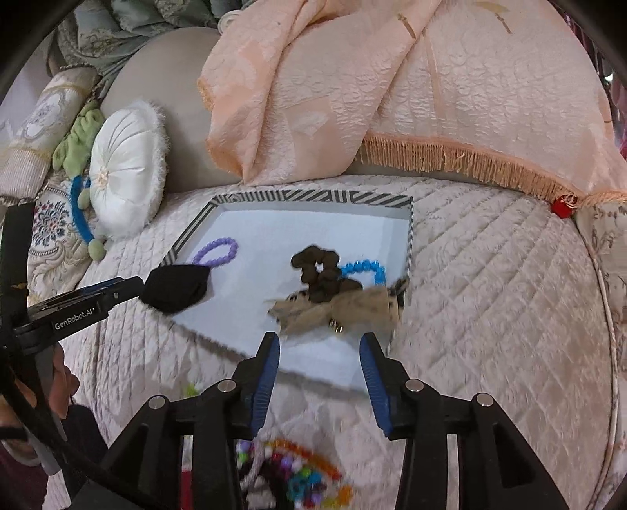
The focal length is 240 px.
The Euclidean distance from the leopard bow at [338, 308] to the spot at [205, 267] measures 20 centimetres.
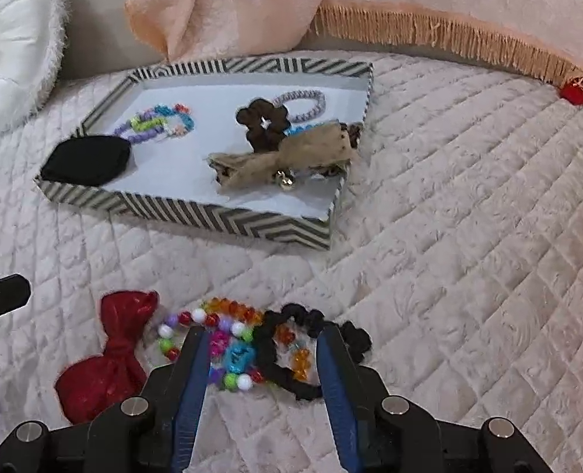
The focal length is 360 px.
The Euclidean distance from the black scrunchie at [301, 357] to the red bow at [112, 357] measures 12 centimetres.
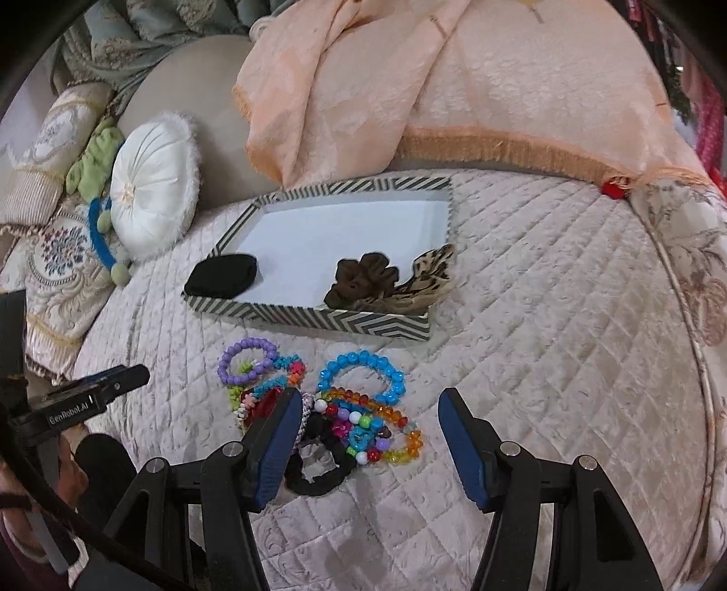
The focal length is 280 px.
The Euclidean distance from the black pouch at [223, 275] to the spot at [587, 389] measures 40 centimetres.
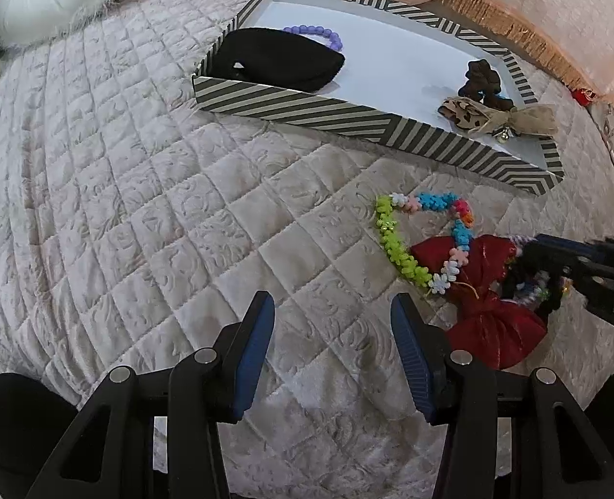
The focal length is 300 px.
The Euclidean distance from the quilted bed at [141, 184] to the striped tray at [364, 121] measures 16 centimetres.
